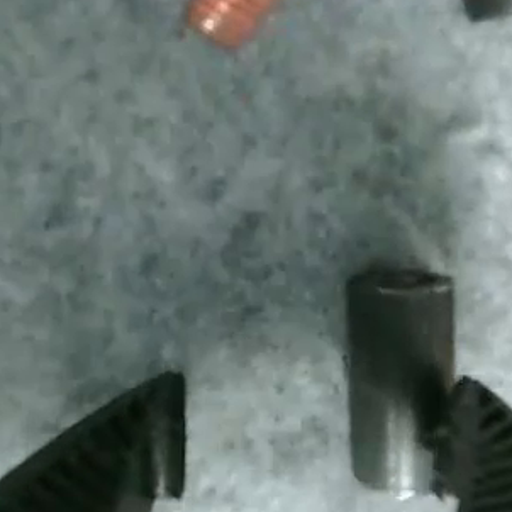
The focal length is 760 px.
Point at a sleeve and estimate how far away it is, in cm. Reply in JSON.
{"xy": [400, 368], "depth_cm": 12.4}
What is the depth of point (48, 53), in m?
0.109
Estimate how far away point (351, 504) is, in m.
0.136
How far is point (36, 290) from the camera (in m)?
0.113
